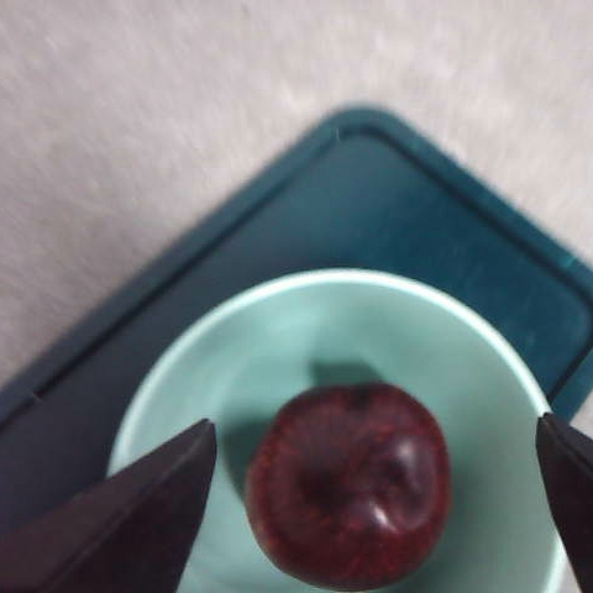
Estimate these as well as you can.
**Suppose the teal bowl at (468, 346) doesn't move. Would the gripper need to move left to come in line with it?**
No

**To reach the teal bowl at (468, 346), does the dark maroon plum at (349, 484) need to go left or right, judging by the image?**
right

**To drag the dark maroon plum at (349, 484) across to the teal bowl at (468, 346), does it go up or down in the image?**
up

